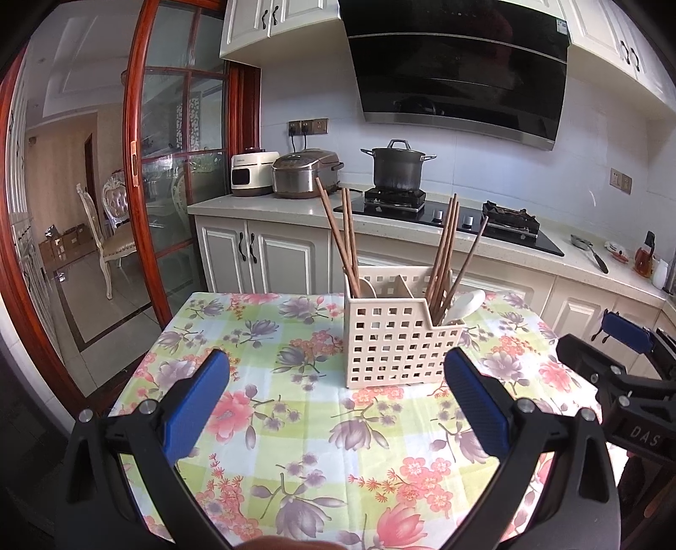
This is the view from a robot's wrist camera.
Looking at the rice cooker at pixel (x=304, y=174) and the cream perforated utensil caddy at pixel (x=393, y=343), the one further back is the rice cooker.
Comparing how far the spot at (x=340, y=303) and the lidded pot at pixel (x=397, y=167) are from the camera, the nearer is the spot at (x=340, y=303).
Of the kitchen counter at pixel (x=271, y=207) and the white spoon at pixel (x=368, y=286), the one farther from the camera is the kitchen counter.
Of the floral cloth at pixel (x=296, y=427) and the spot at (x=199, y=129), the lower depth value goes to the floral cloth at pixel (x=296, y=427).
